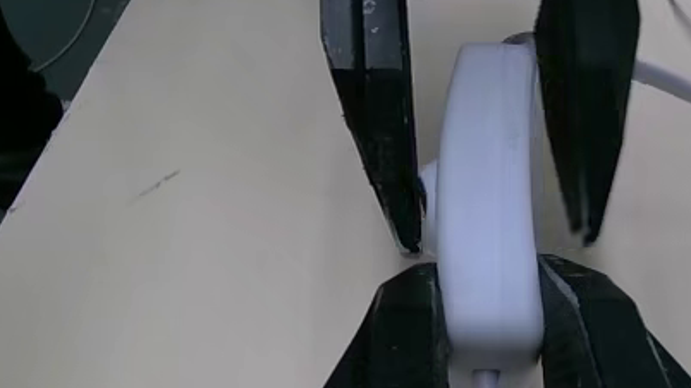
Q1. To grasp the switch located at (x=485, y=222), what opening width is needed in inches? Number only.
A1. 0.5

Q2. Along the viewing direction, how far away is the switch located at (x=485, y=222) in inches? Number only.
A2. 3.6

